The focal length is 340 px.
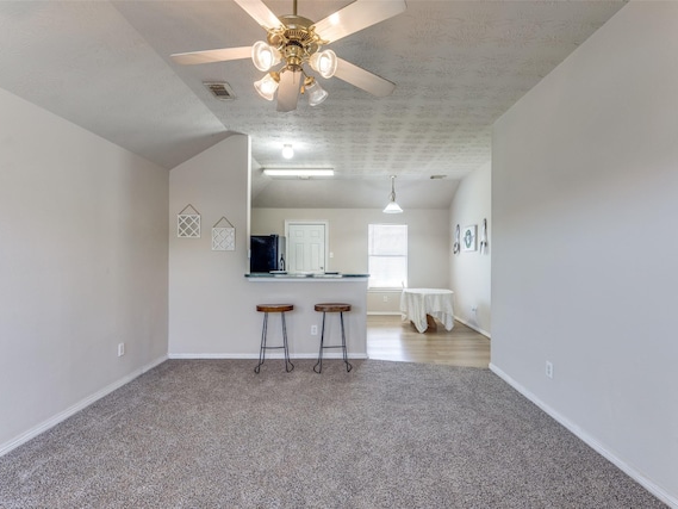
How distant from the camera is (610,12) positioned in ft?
6.26

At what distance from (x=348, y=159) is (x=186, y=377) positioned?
3.44 metres

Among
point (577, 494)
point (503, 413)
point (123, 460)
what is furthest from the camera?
point (503, 413)

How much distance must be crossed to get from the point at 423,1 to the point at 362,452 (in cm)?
265

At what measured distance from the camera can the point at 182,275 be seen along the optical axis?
4.18 meters

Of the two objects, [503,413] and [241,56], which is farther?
[503,413]

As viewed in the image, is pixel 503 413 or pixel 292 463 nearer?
pixel 292 463

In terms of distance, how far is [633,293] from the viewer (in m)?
1.83

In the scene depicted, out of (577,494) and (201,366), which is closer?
(577,494)

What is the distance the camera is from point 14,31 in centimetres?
189

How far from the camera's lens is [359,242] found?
729cm

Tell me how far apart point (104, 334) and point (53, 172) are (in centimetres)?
141

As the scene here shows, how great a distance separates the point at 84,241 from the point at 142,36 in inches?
64.6

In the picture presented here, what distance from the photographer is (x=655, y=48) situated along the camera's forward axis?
66.7 inches

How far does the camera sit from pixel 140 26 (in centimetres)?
214

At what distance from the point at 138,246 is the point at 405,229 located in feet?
16.8

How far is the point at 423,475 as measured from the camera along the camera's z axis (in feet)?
6.20

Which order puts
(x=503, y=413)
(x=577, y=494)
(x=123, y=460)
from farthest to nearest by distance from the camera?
1. (x=503, y=413)
2. (x=123, y=460)
3. (x=577, y=494)

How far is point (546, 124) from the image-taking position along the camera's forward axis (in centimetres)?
264

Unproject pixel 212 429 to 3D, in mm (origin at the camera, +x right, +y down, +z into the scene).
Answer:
(-878, 1226, 2445)

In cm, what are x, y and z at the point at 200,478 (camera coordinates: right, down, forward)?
(-75, 122, 191)

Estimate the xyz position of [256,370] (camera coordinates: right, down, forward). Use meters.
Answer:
(-0.86, 1.22, 3.67)

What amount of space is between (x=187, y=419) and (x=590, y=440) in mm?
2780
